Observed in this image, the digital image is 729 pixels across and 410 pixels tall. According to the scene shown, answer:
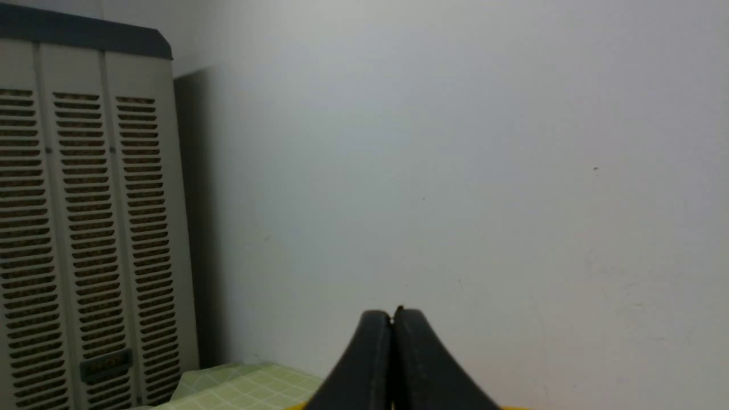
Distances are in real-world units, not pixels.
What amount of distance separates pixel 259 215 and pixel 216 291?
10.19 inches

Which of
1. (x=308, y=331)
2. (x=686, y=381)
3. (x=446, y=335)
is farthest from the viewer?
(x=308, y=331)

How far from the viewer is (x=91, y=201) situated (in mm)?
901

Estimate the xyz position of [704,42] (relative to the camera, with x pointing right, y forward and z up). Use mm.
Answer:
(332, 523, 174)

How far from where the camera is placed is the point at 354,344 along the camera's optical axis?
98mm

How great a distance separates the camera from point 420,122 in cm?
75.6

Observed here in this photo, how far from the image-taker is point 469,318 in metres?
0.76

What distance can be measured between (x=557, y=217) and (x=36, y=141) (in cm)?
79.4

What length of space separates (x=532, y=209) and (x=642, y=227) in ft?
0.42

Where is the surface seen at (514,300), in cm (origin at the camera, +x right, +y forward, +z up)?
(19.0, 70.8, -11.9)

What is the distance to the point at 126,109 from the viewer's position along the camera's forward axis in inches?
37.15

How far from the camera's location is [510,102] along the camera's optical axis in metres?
0.66

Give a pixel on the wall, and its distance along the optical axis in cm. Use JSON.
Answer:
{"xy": [455, 143], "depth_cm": 72.2}

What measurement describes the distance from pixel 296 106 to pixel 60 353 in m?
0.58

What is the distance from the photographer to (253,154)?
1.02 m

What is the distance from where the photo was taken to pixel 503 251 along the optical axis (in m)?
0.70

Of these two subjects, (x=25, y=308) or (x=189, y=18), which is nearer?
(x=25, y=308)
